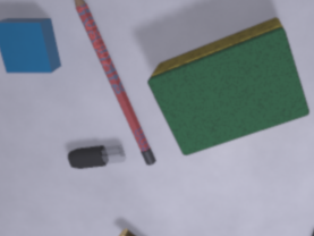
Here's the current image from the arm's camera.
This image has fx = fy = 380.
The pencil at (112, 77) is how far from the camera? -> Roughly 0.274 m.
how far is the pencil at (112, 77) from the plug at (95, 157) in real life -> It comes to 0.063 m.
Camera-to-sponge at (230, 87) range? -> 0.229 m from the camera.
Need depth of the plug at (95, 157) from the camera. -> It's about 0.297 m away.
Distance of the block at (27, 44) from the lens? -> 0.268 m from the camera.
